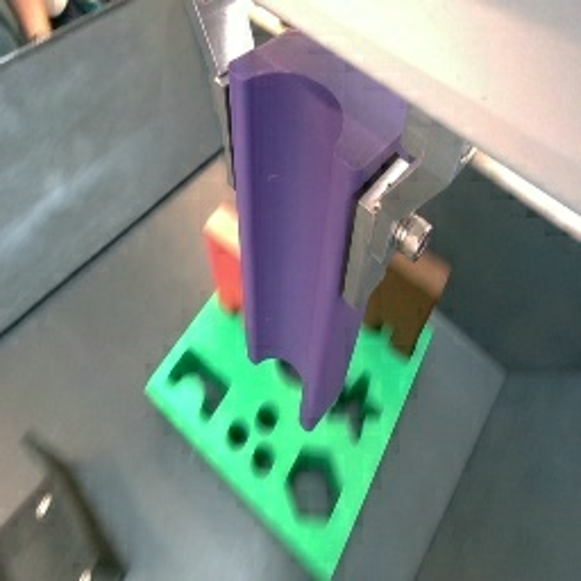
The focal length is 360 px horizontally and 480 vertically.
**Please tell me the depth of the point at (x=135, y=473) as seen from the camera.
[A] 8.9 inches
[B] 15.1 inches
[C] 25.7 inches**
B

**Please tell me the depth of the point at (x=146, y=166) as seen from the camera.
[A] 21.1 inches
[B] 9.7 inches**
A

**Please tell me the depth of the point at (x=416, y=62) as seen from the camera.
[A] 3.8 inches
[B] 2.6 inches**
B

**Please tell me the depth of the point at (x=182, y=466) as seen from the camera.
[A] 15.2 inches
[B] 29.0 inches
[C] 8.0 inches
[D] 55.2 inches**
A

